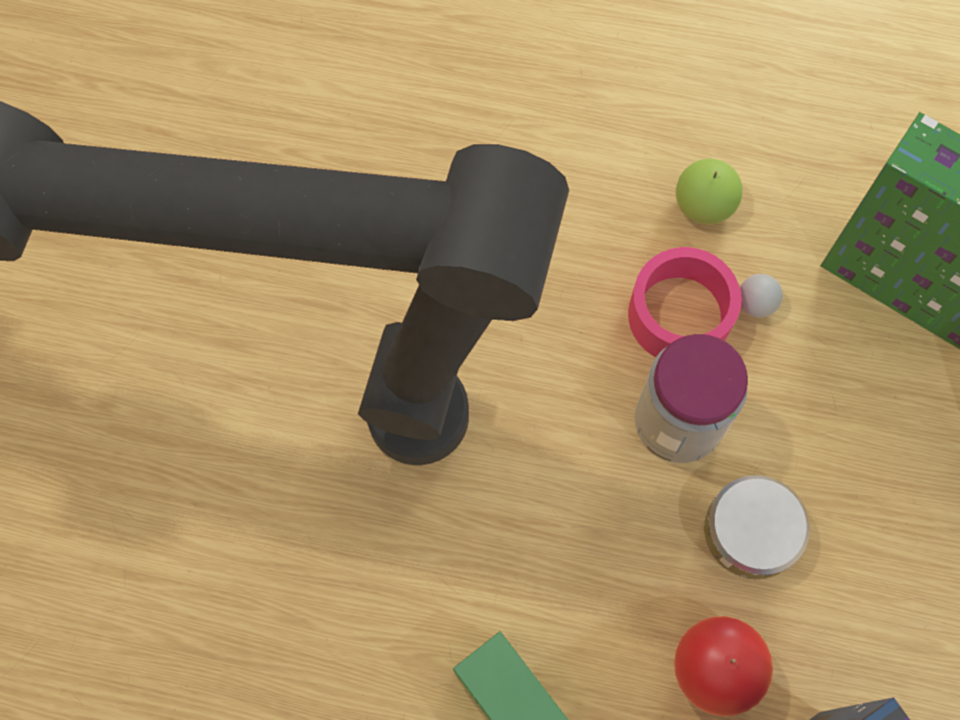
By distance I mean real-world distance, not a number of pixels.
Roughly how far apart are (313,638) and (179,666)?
11.5 cm

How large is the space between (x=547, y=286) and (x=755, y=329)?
196mm

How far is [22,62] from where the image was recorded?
1.214 meters

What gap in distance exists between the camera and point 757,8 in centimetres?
122.6

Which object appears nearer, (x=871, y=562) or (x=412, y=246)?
(x=412, y=246)

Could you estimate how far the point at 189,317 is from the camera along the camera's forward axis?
112.2 cm

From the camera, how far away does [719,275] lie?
1.085 meters

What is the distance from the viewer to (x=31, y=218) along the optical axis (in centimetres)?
71.3

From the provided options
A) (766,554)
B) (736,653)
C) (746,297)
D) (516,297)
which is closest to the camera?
(516,297)

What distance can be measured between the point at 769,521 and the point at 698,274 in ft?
0.782

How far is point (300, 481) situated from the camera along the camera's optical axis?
107.0 cm

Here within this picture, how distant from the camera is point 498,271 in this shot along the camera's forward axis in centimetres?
63.8

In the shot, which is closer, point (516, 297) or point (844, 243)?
point (516, 297)

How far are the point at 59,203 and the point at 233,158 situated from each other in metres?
0.487

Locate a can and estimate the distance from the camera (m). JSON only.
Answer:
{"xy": [756, 527], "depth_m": 1.018}

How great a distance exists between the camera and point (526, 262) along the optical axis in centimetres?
64.7

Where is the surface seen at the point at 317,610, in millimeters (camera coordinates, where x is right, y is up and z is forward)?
(-139, -214, 1033)

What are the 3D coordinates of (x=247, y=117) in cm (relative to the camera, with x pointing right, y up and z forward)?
(-22.9, 23.9, 119.1)
